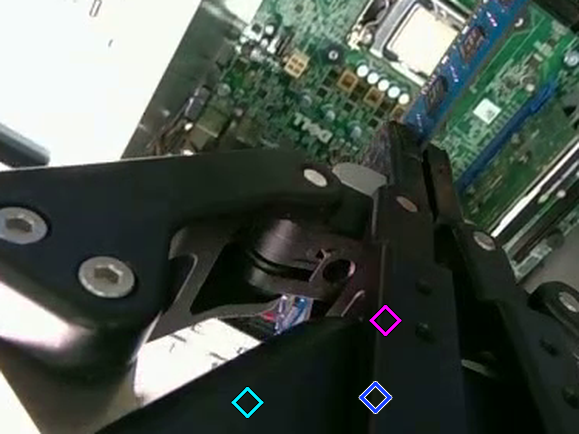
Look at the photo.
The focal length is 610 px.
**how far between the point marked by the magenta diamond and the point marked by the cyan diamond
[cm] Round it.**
Roughly 2 cm.

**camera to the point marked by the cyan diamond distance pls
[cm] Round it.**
Roughly 7 cm.

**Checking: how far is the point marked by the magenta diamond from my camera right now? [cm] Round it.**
Roughly 8 cm.

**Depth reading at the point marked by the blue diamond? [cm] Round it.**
Roughly 7 cm.

